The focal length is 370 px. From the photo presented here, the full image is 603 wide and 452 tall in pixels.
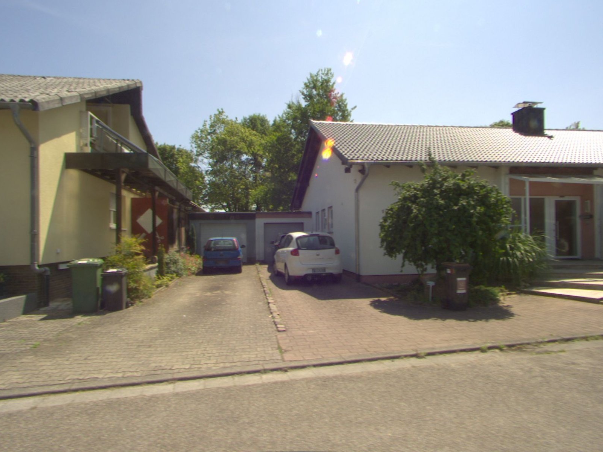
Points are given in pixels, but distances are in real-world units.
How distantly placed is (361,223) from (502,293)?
14.1ft

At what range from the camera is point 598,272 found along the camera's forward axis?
10.2 meters

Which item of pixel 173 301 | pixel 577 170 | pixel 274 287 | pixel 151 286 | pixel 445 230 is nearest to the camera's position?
pixel 445 230

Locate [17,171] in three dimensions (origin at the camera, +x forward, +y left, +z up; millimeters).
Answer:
(7915, 6096, 1118)

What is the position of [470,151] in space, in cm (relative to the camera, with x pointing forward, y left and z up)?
(1264, -572, 242)

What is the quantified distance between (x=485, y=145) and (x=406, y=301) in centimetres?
831

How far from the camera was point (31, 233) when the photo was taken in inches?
311

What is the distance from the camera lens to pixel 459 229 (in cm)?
764

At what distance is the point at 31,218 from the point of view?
26.0 ft

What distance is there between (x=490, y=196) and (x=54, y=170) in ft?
31.9

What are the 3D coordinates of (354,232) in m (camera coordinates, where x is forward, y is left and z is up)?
(12.36, -1.77, -0.22)

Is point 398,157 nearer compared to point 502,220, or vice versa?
point 502,220

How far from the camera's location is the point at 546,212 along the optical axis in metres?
12.6

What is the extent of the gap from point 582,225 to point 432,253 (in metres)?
8.43

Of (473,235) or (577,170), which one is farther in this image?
(577,170)

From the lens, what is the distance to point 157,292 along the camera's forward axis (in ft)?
33.3

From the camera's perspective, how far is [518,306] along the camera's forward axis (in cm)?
775

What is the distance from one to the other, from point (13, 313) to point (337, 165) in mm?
11033

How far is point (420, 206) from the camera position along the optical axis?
8.09 meters

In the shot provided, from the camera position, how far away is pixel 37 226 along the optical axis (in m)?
7.83

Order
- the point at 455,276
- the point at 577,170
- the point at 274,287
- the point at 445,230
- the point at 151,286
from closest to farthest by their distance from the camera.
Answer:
the point at 455,276 → the point at 445,230 → the point at 151,286 → the point at 274,287 → the point at 577,170

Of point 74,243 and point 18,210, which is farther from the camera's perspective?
point 74,243

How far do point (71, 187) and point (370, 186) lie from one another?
8.29m
